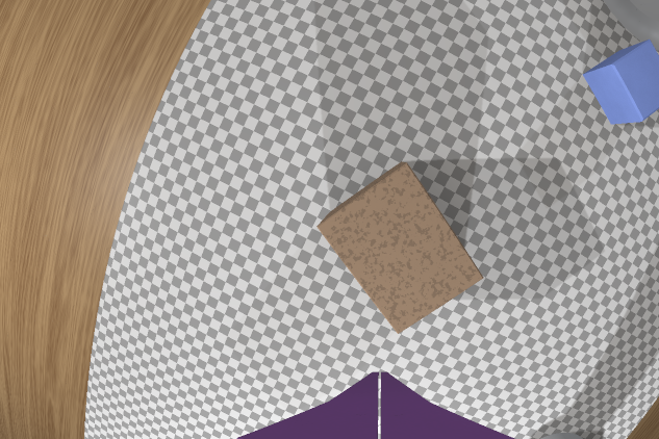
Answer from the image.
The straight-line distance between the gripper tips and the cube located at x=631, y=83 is 25 cm.
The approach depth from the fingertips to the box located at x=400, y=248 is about 10 cm.
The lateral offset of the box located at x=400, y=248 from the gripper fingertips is 1 cm right.
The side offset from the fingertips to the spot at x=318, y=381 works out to 5 cm left.
